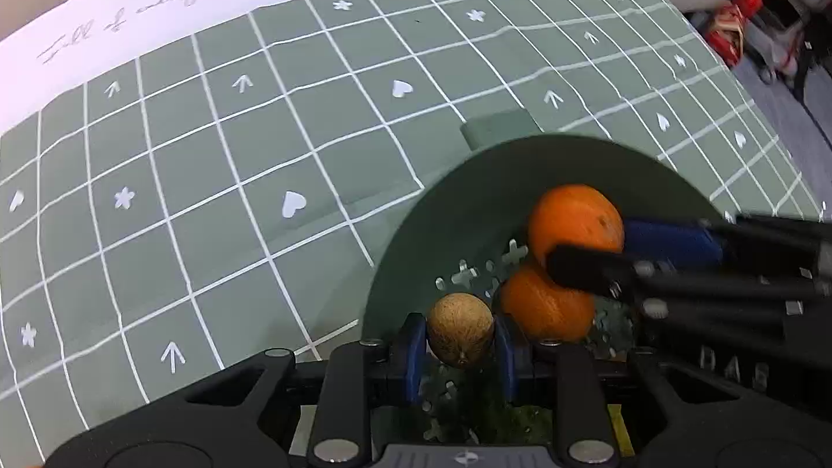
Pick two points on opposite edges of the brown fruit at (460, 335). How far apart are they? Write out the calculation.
True size ≈ 2.6 cm
Edges: (460, 292), (460, 368)
Size in the image = 368 - 292 = 76 px
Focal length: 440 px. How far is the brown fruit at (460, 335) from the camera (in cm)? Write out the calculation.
Depth = focal length * true size / size in the image = 440 * 2.6 / 76 = 15.1 cm
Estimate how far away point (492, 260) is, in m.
0.235
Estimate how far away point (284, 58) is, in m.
0.263
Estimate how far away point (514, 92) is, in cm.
29.6
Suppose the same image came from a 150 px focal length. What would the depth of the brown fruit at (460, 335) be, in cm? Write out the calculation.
Depth = focal length * true size / size in the image = 150 * 2.6 / 76 = 5.1 cm
